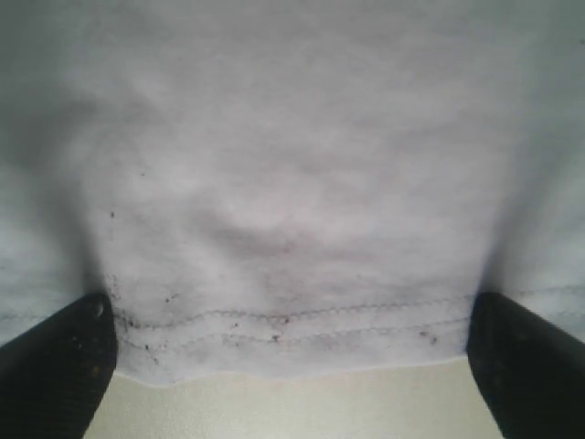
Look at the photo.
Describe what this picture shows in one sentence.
A close-up of white fabric with a stitched edge and small dark stains, lying on a pale surface, with two dark gripper fingers at the lower left and right.
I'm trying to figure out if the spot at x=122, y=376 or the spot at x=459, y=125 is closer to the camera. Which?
spot at x=459, y=125
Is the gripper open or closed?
The gripper is open.
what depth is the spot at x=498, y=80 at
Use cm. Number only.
10
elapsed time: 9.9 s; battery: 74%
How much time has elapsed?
9.9 s
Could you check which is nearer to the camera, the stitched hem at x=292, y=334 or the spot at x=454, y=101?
spot at x=454, y=101
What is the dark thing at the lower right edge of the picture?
A gripper finger
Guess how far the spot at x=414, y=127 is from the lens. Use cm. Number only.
10
